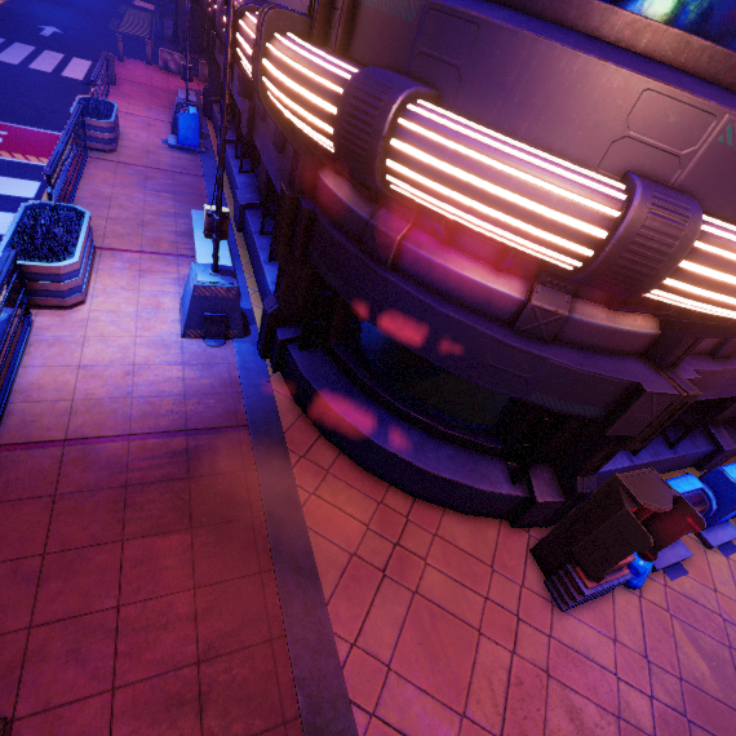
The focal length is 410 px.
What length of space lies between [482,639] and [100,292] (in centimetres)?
822

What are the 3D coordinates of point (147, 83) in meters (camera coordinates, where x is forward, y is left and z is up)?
(18.93, 9.98, 12.95)

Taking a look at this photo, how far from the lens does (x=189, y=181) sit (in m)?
12.3

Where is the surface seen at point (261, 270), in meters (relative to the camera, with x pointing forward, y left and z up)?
(8.74, 2.23, 2.06)

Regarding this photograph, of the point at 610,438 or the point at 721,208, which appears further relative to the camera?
the point at 610,438

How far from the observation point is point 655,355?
4885 mm

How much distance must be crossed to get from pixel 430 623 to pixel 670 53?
5.99 metres

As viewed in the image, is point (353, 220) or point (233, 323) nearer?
point (353, 220)

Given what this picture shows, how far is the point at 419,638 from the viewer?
4.77 metres

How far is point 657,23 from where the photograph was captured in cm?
310

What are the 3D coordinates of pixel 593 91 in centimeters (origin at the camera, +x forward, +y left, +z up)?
(304, -169, 208)

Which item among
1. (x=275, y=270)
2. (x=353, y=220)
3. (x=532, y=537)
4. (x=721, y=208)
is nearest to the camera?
(x=721, y=208)

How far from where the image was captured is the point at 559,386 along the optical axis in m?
4.54

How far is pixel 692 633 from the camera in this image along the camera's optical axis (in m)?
5.79

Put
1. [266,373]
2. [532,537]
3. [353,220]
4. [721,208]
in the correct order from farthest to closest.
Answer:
[266,373], [532,537], [353,220], [721,208]

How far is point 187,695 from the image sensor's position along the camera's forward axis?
3879 mm

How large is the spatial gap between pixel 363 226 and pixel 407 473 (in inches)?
135

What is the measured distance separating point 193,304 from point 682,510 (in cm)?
765

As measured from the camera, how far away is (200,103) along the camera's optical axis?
741 inches

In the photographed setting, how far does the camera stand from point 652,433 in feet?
16.8

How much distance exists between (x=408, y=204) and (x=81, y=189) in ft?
32.2

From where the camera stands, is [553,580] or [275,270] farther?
[275,270]

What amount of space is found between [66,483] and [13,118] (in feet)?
44.6
